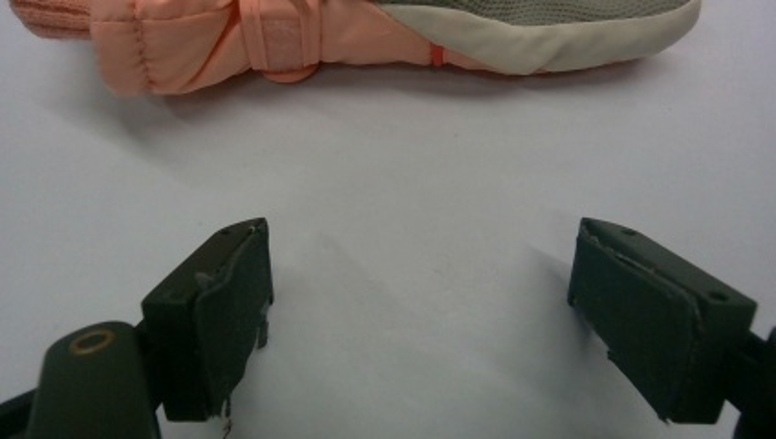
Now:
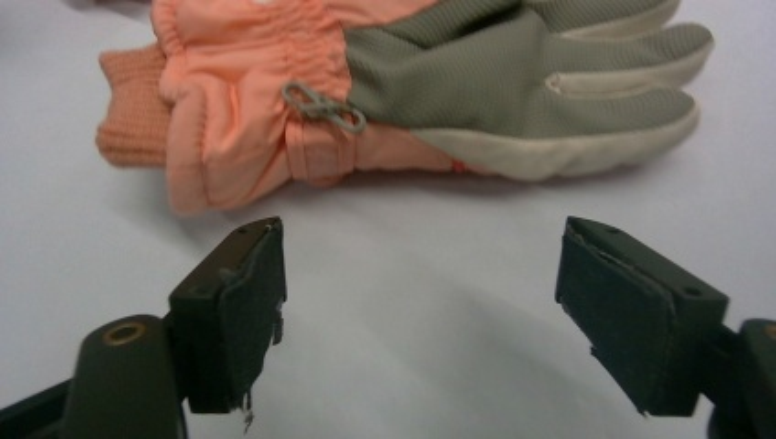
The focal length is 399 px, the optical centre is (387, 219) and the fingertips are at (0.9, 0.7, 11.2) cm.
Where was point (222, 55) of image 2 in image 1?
out of view
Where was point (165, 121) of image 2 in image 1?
out of view
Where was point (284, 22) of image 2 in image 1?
out of view
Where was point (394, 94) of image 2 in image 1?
out of view
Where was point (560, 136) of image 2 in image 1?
[550, 19]
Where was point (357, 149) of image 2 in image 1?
[323, 23]
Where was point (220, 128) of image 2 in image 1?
out of view
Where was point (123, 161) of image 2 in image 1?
[42, 21]
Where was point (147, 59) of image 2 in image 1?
out of view
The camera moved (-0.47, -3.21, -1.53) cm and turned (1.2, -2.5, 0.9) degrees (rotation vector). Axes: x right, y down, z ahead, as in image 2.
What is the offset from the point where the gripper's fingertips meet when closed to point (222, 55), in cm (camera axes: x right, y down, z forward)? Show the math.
Match in image 1: out of view, so can't triangulate
Depth by eye ≈ 13.5 cm
Right of the camera = (x − centre x) × depth / focal length = (222 − 387) × 13.5 / 399 = -5.6 cm
Down from the camera = (y − centre y) × depth / focal length = (55 − 219) × 13.5 / 399 = -5.5 cm
Offset = (right, down, depth) − fingertips = (-5.6, -5.5, 13.5) − (0.9, 0.7, 11.2) = (-6.5, -6.2, 2.3) cm
Would the fingertips close on that exact spot? no
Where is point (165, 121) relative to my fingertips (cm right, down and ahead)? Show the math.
Match in image 1: out of view, so can't triangulate
Depth by eye ≈ 13.1 cm
Right of the camera = (x − centre x) × depth / focal length = (165 − 387) × 13.1 / 399 = -7.3 cm
Down from the camera = (y − centre y) × depth / focal length = (121 − 219) × 13.1 / 399 = -3.2 cm
Offset = (right, down, depth) − fingertips = (-7.3, -3.2, 13.1) − (0.9, 0.7, 11.2) = (-8.2, -3.9, 1.9) cm
Would the fingertips close on that exact spot? no
